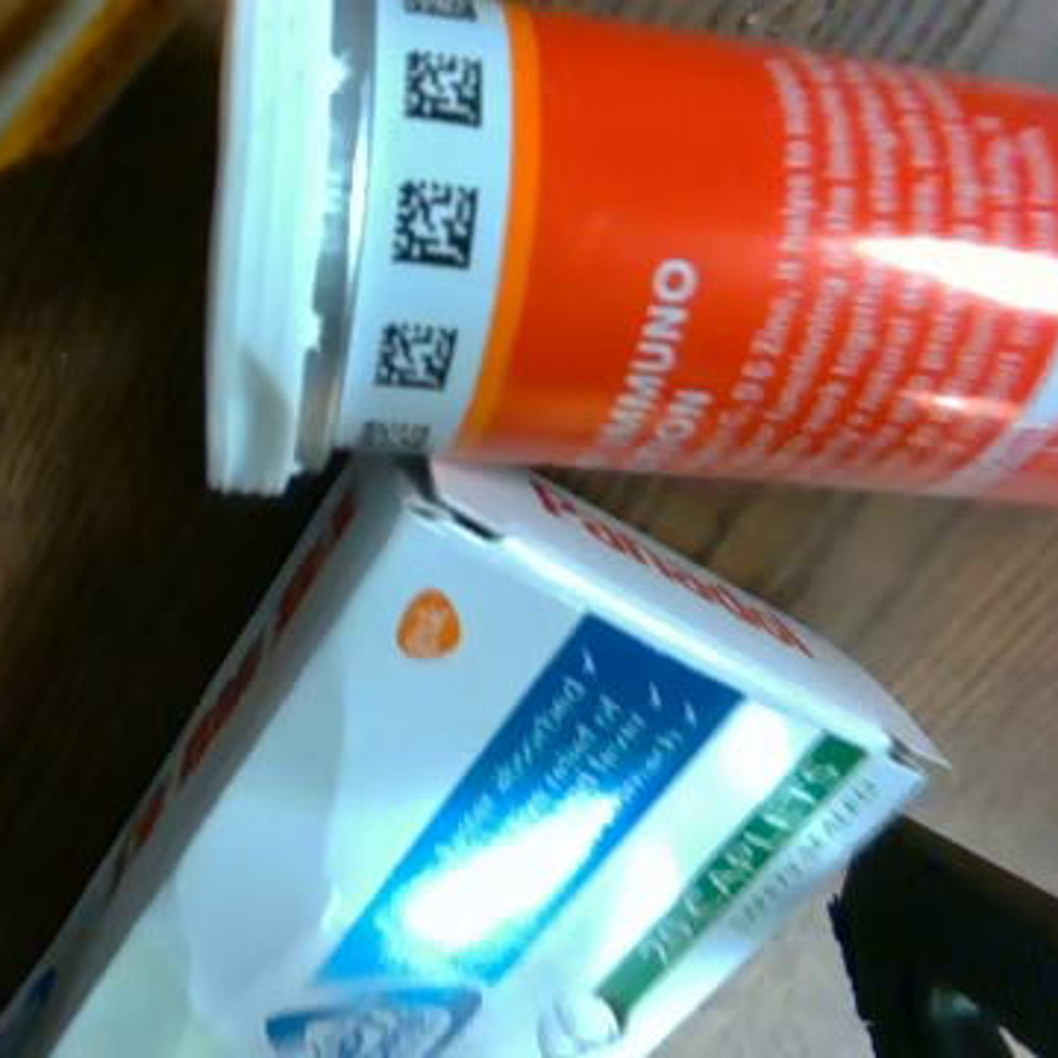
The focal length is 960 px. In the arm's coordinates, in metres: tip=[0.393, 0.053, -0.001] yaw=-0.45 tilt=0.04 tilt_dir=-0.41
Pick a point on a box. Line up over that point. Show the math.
Box: pixel (536, 762)
Where the gripper would land: (377, 870)
Error right in the image ~ 0.012 m
Error up in the image ~ 0.025 m
Image right, in the arm's axes = (cos(yaw), sin(yaw)) = (cos(-0.45), sin(-0.45)) = (0.900, -0.435)
Image up, in the arm's axes = (-sin(yaw), cos(yaw)) = (0.435, 0.900)
Move = error right * image right + error up * image up = 0.012 * (0.900, -0.435) + 0.025 * (0.435, 0.900) = (0.022, 0.017) m
Target = tip + move = (0.393, 0.053) + (0.022, 0.017) = (0.415, 0.070) m
Distance to move = sqrt(0.022**2 + 0.017**2) = 0.028 m
Already lined up (within 0.02 m)? 0.028 >= 0.02, so no
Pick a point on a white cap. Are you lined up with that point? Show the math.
White cap: pixel (280, 63)
Where the gripper would land: (377, 870)
Error right in the image ~ -0.005 m
Error up in the image ~ 0.073 m
Image right, in the arm's axes = (cos(yaw), sin(yaw)) = (cos(-0.45), sin(-0.45)) = (0.900, -0.435)
Image up, in the arm's axes = (-sin(yaw), cos(yaw)) = (0.435, 0.900)
Move = error right * image right + error up * image up = -0.005 * (0.900, -0.435) + 0.073 * (0.435, 0.900) = (0.027, 0.068) m
Target = tip + move = (0.393, 0.053) + (0.027, 0.068) = (0.420, 0.121) m
Distance to move = sqrt(0.027**2 + 0.068**2) = 0.073 m
Lined up (within 0.02 m)? 0.073 >= 0.02, so no
